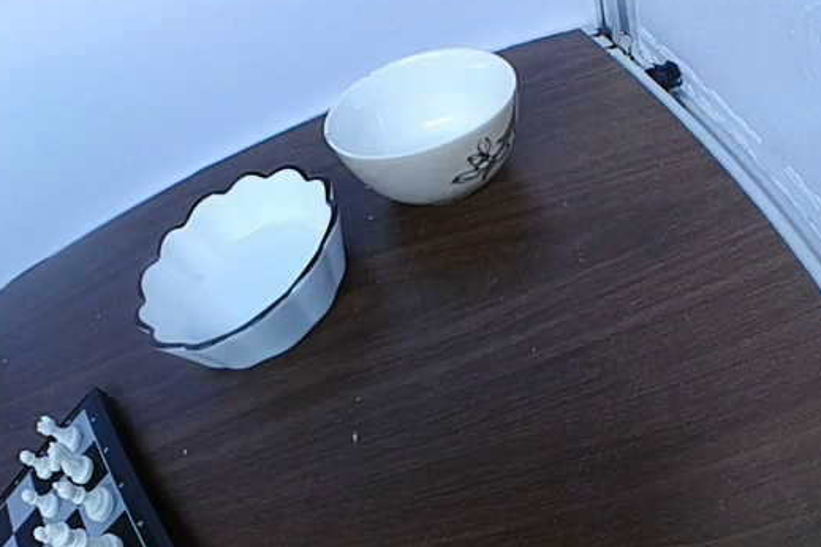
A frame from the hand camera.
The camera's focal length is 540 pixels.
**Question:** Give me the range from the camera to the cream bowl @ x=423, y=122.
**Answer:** Roughly 0.334 m.

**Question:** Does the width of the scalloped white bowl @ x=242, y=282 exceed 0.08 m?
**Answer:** Yes.

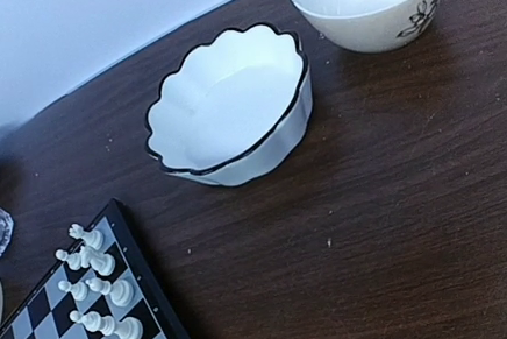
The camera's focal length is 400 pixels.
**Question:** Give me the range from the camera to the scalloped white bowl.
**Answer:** Roughly 0.326 m.

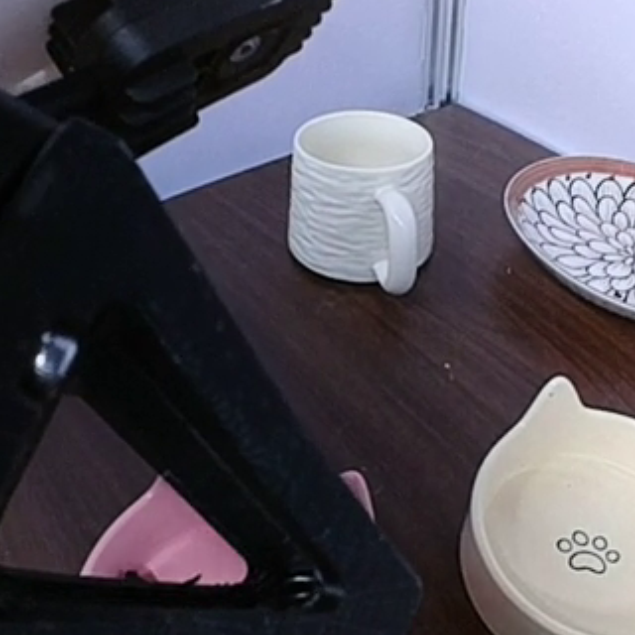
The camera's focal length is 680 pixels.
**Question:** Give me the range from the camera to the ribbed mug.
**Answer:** Roughly 0.397 m.

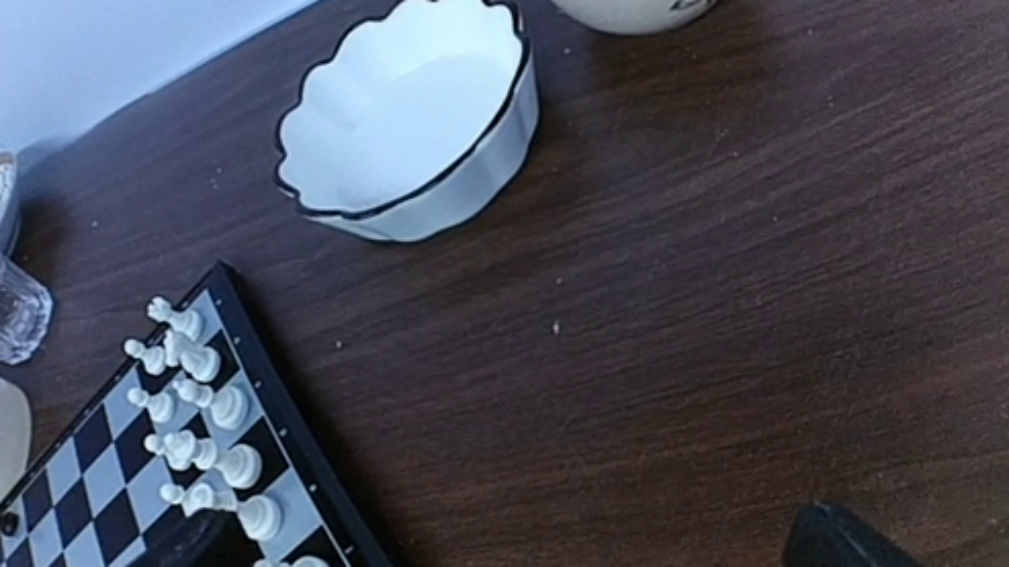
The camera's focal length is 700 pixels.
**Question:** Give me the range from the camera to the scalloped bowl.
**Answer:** Roughly 0.357 m.

